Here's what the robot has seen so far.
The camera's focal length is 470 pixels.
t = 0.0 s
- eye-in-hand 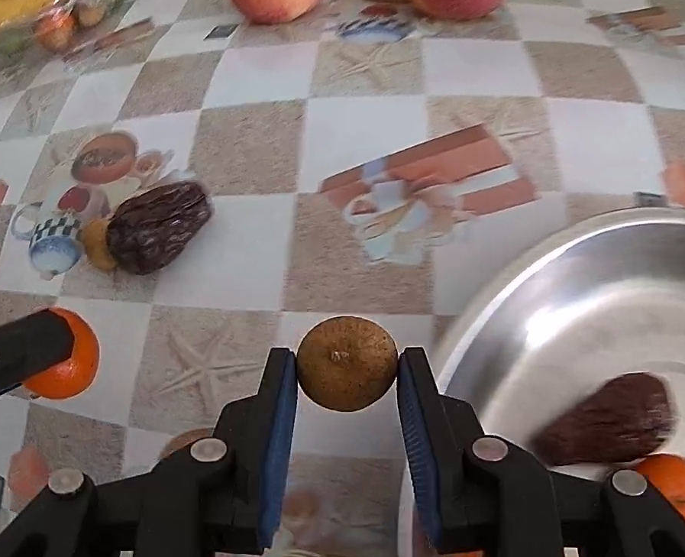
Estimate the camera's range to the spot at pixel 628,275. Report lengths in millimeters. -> 175 mm.
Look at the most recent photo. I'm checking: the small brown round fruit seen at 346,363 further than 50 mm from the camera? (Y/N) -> Y.
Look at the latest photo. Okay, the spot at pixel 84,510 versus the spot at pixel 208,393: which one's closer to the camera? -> The spot at pixel 84,510.
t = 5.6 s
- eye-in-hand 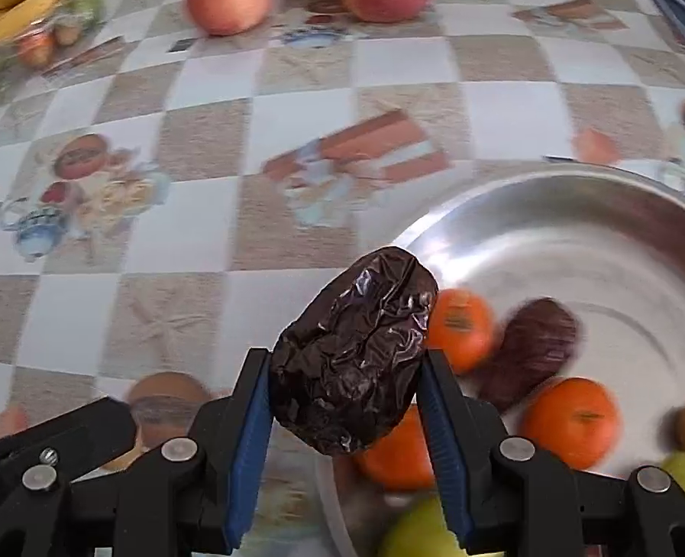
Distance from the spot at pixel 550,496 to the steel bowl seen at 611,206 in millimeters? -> 180 mm.
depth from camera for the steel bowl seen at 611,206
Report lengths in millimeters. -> 200 mm.
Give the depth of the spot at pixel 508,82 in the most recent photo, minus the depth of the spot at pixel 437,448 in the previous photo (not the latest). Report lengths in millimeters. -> 176 mm.
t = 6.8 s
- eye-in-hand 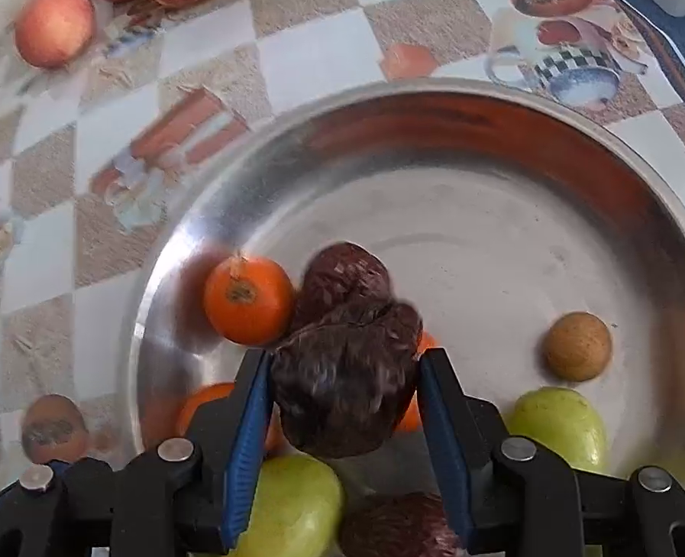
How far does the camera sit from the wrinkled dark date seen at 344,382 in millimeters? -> 104 mm.
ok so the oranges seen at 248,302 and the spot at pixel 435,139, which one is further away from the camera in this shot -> The spot at pixel 435,139.
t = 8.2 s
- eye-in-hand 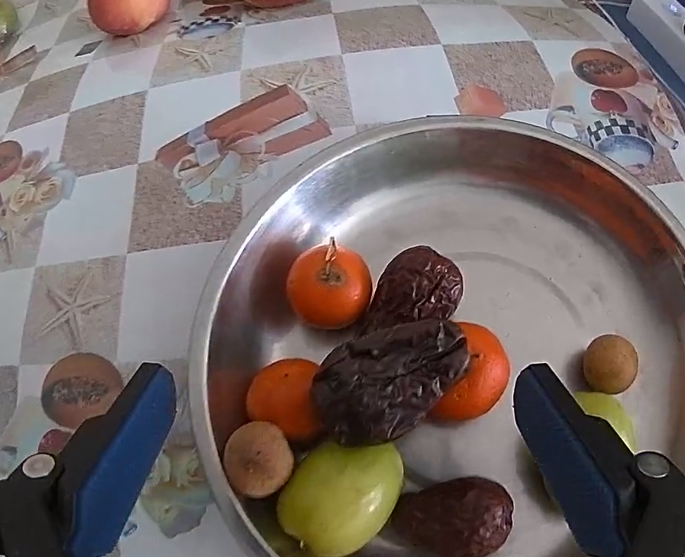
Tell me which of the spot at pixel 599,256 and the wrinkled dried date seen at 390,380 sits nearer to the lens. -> The wrinkled dried date seen at 390,380.
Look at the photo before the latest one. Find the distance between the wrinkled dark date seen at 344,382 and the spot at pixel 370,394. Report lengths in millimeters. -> 7 mm.
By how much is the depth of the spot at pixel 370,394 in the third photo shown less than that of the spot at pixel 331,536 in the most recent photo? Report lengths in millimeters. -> 33 mm.
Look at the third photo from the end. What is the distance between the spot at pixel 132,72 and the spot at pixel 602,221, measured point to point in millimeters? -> 346 mm.
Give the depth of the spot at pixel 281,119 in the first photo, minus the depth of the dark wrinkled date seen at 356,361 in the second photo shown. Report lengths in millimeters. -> 138 mm.
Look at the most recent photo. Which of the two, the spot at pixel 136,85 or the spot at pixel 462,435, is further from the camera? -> The spot at pixel 136,85.
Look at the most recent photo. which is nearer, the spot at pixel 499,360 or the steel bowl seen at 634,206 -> The spot at pixel 499,360.
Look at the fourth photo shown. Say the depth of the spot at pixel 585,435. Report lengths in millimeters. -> 80 mm.
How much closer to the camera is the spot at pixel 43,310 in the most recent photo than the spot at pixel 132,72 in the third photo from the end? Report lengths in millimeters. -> 102 mm.
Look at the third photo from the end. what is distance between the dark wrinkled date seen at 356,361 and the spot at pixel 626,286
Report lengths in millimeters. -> 165 mm.
